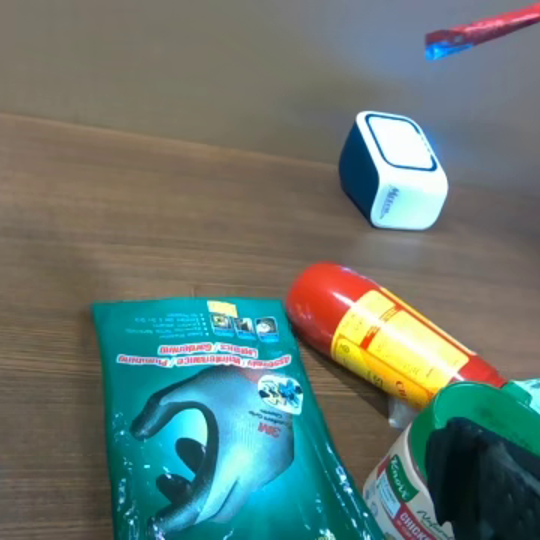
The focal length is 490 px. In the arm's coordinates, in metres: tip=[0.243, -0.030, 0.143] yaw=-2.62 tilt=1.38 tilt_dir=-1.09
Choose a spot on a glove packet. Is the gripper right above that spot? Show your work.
Glove packet: pixel (228, 471)
Going straight down, the gripper lands: below the image
Offset right in the image: about 0.041 m
Offset up in the image: about 0.079 m
Image right, in the arm's axes = (cos(yaw), sin(yaw)) = (cos(-2.62), sin(-2.62)) = (-0.867, -0.498)
Image up, in the arm's axes = (-sin(yaw), cos(yaw)) = (0.498, -0.867)
Move = offset right * image right + offset up * image up = 0.041 * (-0.867, -0.498) + 0.079 * (0.498, -0.867) = (0.004, -0.089) m
New position = tip + move = (0.243, -0.030) + (0.004, -0.089) = (0.247, -0.119) m
Distance to move = sqrt(0.004^2 + (-0.089)^2) = 0.089 m
Lined up (within 0.02 m)? 0.089 >= 0.02, so no
